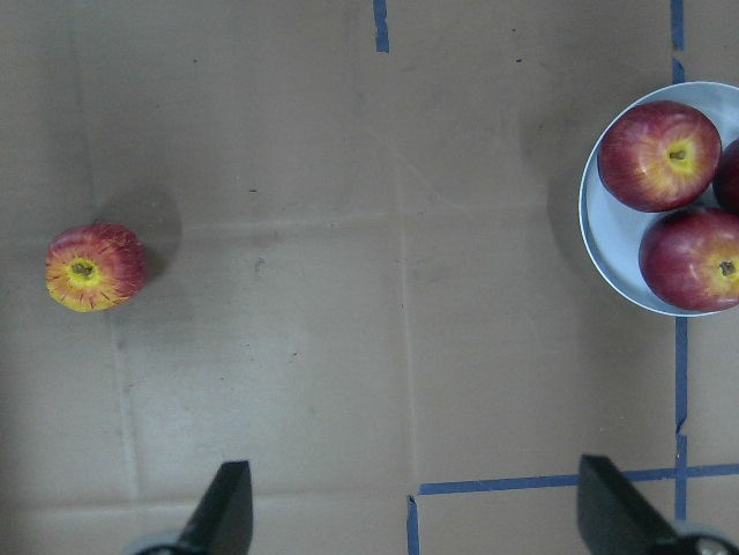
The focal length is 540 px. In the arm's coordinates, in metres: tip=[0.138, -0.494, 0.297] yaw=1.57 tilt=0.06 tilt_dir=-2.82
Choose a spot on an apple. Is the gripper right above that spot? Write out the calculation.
Apple: at (661, 150)
Where the gripper would land: (395, 330)
Error right in the picture ≈ 0.182 m
Error up in the picture ≈ 0.131 m
Picture right, in the arm's axes = (cos(yaw), sin(yaw)) = (cos(1.57), sin(1.57)) = (0.001, 1.000)
Picture up, in the arm's axes = (-sin(yaw), cos(yaw)) = (-1.000, 0.001)
Move = error right × picture right + error up × picture up = 0.182 × (0.001, 1.000) + 0.131 × (-1.000, 0.001) = (-0.131, 0.182) m
Target = tip + move = (0.138, -0.494) + (-0.131, 0.182) = (0.007, -0.312) m
Length of the move = √((-0.131)² + 0.182²) = 0.224 m
Lined up (within 0.02 m)? 0.224 ≥ 0.02, so no
